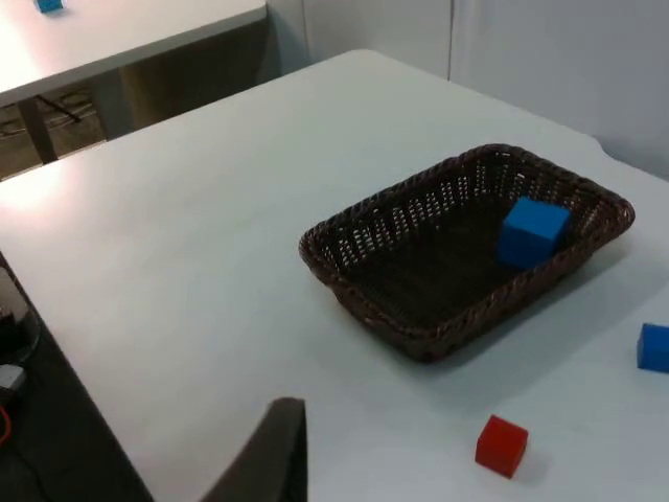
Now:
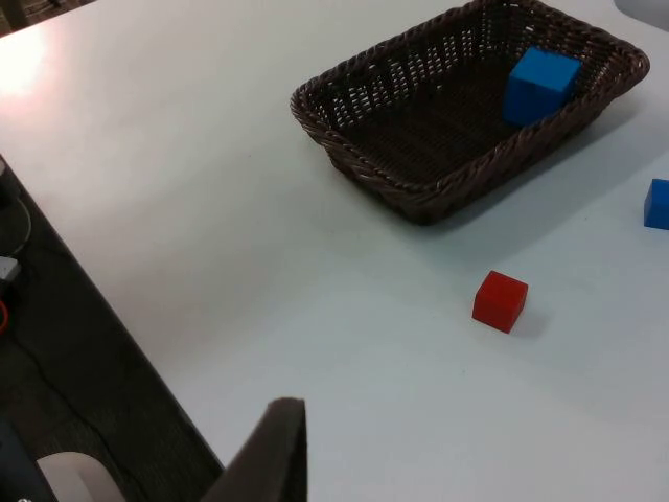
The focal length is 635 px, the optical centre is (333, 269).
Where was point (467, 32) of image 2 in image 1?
[463, 178]
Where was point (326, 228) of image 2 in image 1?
[332, 365]
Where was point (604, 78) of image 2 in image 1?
[593, 224]
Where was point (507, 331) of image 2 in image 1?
[509, 475]
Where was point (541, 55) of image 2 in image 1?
[533, 204]
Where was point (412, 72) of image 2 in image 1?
[412, 215]
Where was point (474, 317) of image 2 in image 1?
[476, 461]
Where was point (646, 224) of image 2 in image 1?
[640, 366]
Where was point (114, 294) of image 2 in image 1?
[124, 432]
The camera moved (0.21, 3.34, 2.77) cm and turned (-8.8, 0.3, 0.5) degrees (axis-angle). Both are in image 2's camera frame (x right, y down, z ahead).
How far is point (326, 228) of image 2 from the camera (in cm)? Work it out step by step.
In image 1: (332, 365)
Lens distortion: small
With the camera's turn undone = (332, 365) rotated by (8.8, -0.3, -0.5) degrees = (329, 267)
Disparity in y = 267 − 228 = 39 px
Pixels from centre = 267 − 269 = -2 px
Depth = (focal length × move down − pixels from centre × move ahead) ÷ disparity = (635 × 3.34 − (-2) × 2.77) ÷ 39 = (2120.9 − (-5.54)) ÷ 39 = 2126.44 ÷ 39 = 54.5 cm
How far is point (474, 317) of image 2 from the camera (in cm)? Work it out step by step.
In image 1: (476, 461)
Lens distortion: small
With the camera's turn undone = (476, 461) rotated by (8.8, -0.3, -0.5) degrees = (469, 357)
Disparity in y = 357 − 317 = 40 px
Pixels from centre = 357 − 269 = 88 px
Depth = (focal length × move down − pixels from centre × move ahead) ÷ disparity = (635 × 3.34 − 88 × 2.77) ÷ 40 = (2120.9 − 243.76) ÷ 40 = 1877.14 ÷ 40 = 46.9 cm
